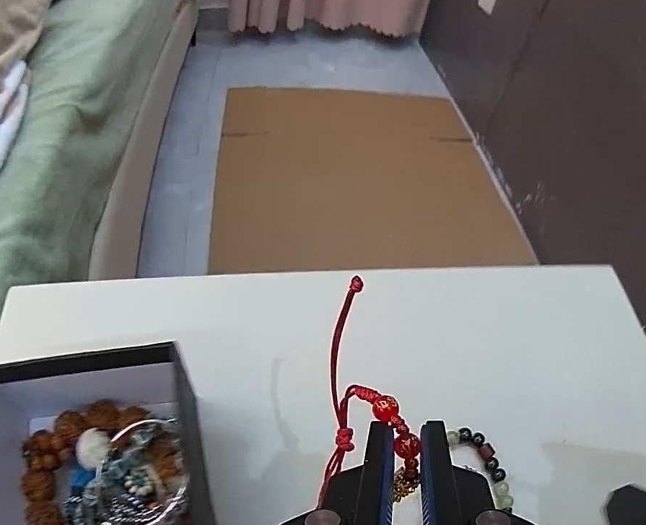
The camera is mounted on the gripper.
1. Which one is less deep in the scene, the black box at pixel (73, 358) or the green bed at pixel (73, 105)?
The black box
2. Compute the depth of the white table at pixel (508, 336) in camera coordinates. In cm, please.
25.3 cm
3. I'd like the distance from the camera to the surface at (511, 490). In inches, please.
7.6 in
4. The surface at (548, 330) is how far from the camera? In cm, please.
25.8 cm
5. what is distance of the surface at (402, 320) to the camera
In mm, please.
255 mm
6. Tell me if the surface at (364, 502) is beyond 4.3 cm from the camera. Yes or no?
Yes
